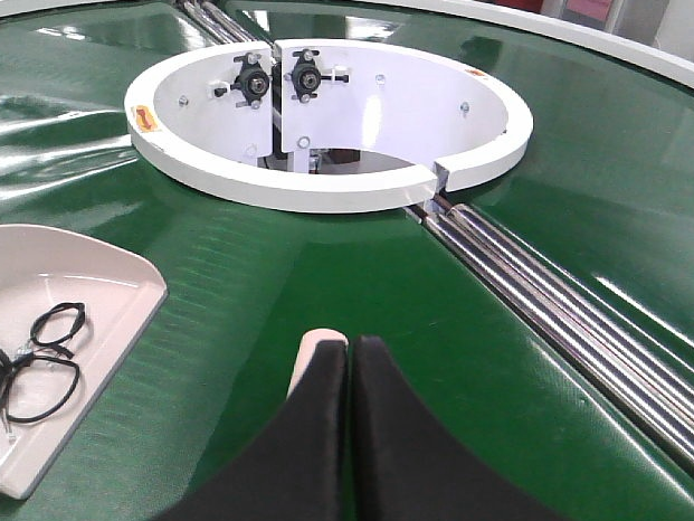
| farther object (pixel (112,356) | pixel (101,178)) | pixel (101,178) |
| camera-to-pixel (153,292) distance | 54.0 cm |
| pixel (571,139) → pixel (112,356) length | 78.4 cm |
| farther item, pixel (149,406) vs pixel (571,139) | pixel (571,139) |
